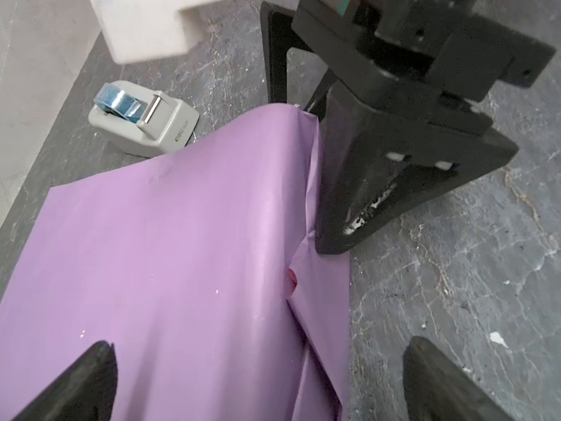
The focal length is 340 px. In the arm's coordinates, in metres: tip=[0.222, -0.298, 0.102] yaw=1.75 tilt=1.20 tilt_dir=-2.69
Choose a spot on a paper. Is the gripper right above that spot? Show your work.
Paper: at (173, 260)
Going straight down, the gripper lands at: (329, 384)
Error right in the picture ≈ -0.047 m
Error up in the picture ≈ 0.044 m
Picture right, in the arm's axes = (cos(yaw), sin(yaw)) = (cos(1.75), sin(1.75)) = (-0.178, 0.984)
Picture up, in the arm's axes = (-sin(yaw), cos(yaw)) = (-0.984, -0.178)
Move = error right × picture right + error up × picture up = -0.047 × (-0.178, 0.984) + 0.044 × (-0.984, -0.178) = (-0.035, -0.054) m
Target = tip + move = (0.222, -0.298) + (-0.035, -0.054) = (0.187, -0.352) m
Length of the move = √((-0.035)² + (-0.054)²) = 0.064 m
Lined up (within 0.02 m)? 0.064 ≥ 0.02, so no
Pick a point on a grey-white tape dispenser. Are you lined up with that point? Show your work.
Grey-white tape dispenser: at (144, 122)
Going straight down, the gripper lands at: (329, 384)
Error right in the picture ≈ -0.142 m
Error up in the picture ≈ 0.196 m
Picture right, in the arm's axes = (cos(yaw), sin(yaw)) = (cos(1.75), sin(1.75)) = (-0.178, 0.984)
Picture up, in the arm's axes = (-sin(yaw), cos(yaw)) = (-0.984, -0.178)
Move = error right × picture right + error up × picture up = -0.142 × (-0.178, 0.984) + 0.196 × (-0.984, -0.178) = (-0.168, -0.175) m
Target = tip + move = (0.222, -0.298) + (-0.168, -0.175) = (0.054, -0.473) m
Length of the move = √((-0.168)² + (-0.175)²) = 0.243 m
Lined up (within 0.02 m)? 0.243 ≥ 0.02, so no
